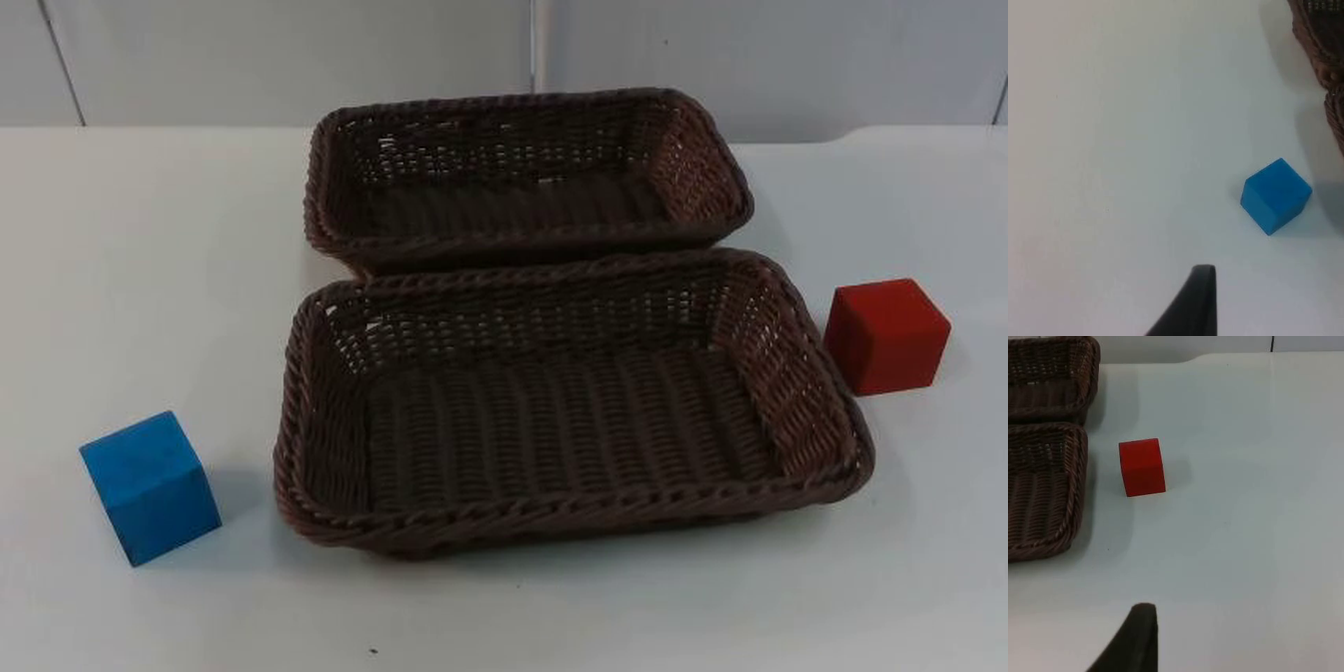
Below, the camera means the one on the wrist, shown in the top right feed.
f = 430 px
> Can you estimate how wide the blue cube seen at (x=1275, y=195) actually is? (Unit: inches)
~2.6 in
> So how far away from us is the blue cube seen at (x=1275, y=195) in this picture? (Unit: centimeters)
~41.6 cm
